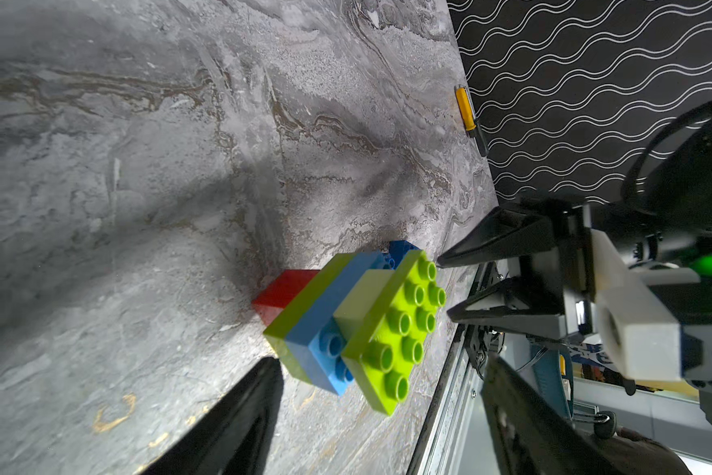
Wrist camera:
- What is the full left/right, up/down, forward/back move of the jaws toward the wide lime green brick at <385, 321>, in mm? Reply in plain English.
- 1 millimetre to the right, 1 millimetre up and 20 millimetres forward, relative to the hand.
